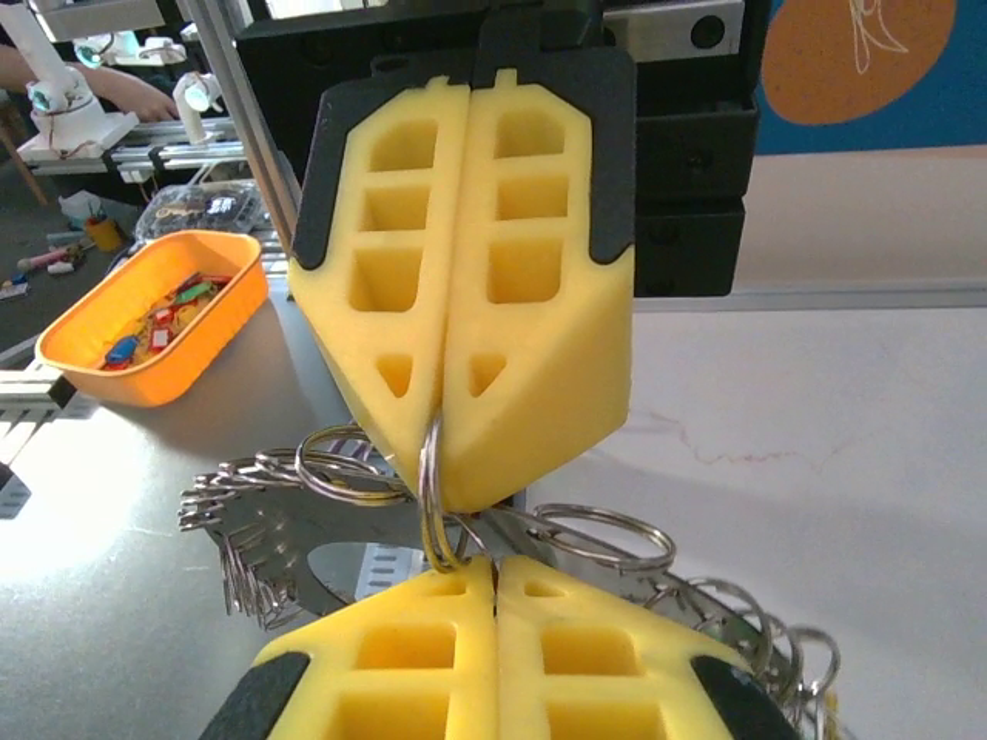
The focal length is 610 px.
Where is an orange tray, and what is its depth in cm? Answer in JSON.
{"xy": [187, 347], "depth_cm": 62.0}
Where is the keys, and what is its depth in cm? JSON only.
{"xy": [156, 322], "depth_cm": 71.9}
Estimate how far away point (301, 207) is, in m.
0.092
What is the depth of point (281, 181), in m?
0.690
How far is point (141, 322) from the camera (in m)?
0.722
